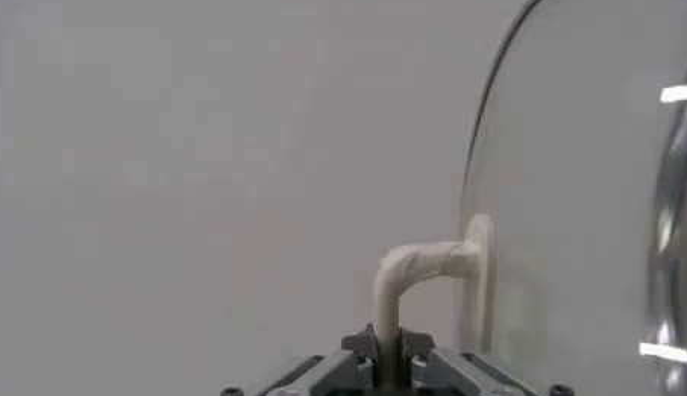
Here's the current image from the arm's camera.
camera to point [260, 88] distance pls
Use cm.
about 47.4 cm
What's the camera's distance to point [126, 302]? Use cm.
about 48.4 cm
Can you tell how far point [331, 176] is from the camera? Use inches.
about 18.2 in
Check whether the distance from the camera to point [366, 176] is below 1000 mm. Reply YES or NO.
YES
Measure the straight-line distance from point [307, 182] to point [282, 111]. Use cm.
about 7.0 cm
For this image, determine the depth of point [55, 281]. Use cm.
about 49.3 cm
